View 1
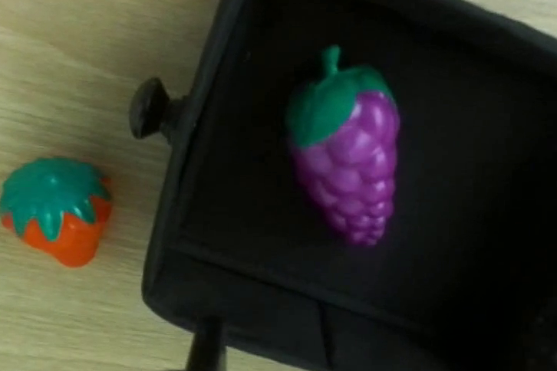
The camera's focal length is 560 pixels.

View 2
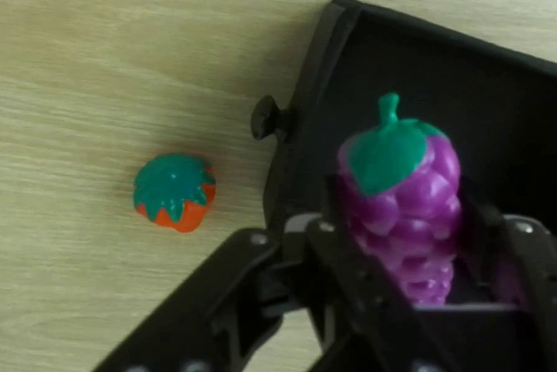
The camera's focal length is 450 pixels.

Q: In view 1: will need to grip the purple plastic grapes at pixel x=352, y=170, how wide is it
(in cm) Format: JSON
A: {"estimate_cm": 3.9}
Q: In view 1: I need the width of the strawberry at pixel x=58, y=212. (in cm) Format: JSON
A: {"estimate_cm": 4.4}
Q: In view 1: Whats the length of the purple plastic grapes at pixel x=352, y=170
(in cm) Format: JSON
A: {"estimate_cm": 6.1}
